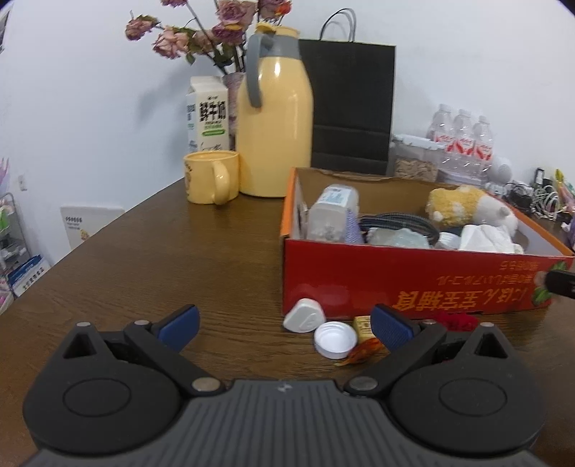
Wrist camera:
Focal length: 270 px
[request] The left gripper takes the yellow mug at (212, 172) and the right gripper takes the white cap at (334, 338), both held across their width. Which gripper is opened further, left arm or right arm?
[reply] left arm
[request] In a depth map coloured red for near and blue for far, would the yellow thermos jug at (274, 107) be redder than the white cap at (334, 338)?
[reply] no
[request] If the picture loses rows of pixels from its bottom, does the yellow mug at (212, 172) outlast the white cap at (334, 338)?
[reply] yes
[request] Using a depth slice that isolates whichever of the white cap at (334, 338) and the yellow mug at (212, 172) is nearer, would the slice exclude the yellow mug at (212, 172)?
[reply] yes
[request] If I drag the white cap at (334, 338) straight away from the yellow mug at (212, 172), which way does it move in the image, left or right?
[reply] right
